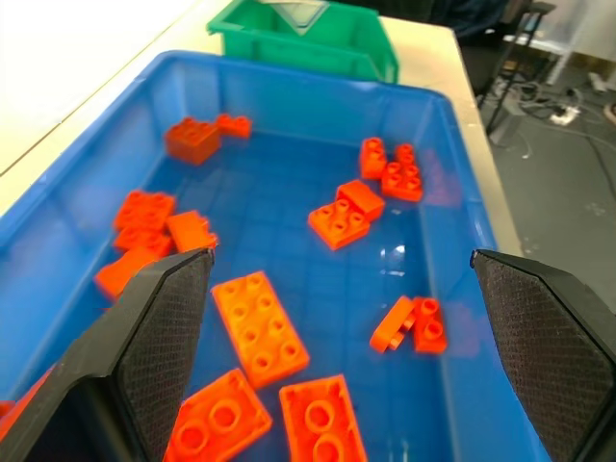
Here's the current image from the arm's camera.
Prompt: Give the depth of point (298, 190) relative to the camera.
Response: 29.2 centimetres

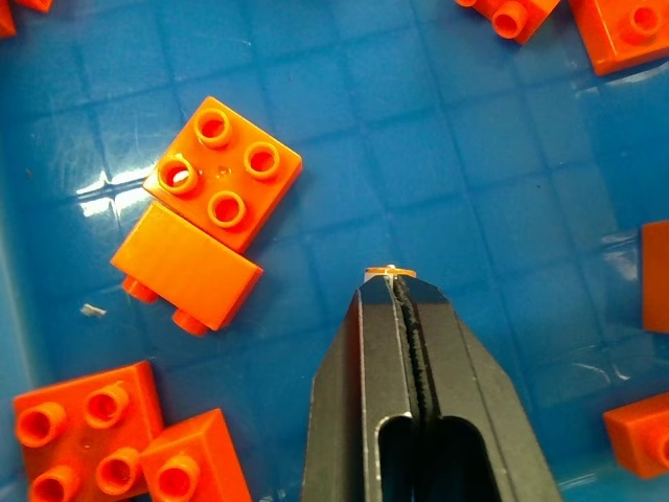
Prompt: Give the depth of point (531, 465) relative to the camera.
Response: 5.3 centimetres

